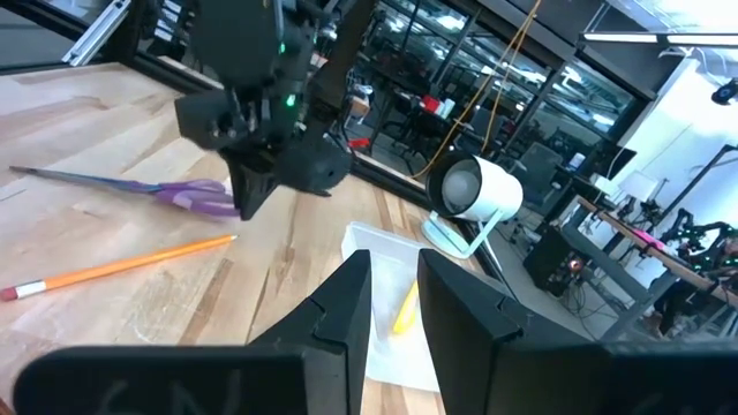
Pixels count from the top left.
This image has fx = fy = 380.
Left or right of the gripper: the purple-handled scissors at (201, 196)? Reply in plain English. Looks like left.
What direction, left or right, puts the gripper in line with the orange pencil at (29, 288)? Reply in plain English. It's left for the orange pencil at (29, 288).
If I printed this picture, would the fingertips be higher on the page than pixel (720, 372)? Yes.
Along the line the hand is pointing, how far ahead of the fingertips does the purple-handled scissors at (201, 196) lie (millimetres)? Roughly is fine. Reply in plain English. Approx. 288 mm.
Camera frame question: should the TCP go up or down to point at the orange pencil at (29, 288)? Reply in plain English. Head down to aim at the orange pencil at (29, 288).
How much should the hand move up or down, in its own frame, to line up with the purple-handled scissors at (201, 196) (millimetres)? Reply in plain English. For the arm to point straight at the purple-handled scissors at (201, 196), its up/down shift in gripper coordinates is 76 mm down.
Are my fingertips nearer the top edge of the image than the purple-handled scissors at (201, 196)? No.
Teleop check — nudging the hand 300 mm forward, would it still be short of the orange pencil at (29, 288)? no
